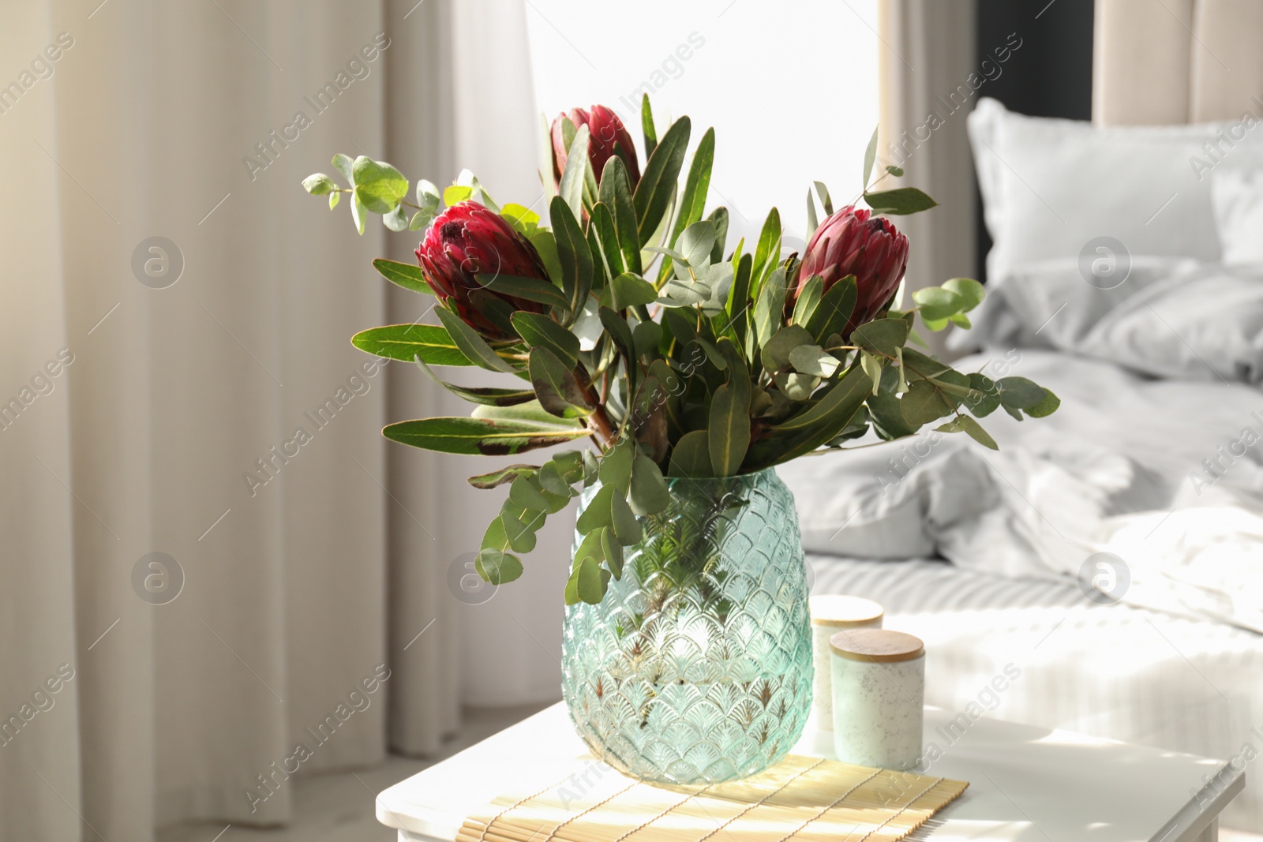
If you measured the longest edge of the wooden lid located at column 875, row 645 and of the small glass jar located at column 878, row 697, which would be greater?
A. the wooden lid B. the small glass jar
B. the small glass jar

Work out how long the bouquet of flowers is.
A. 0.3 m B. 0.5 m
B. 0.5 m

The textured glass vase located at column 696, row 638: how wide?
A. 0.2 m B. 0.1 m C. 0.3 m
A. 0.2 m

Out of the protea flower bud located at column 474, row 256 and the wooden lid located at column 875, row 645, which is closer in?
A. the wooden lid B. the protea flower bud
B. the protea flower bud

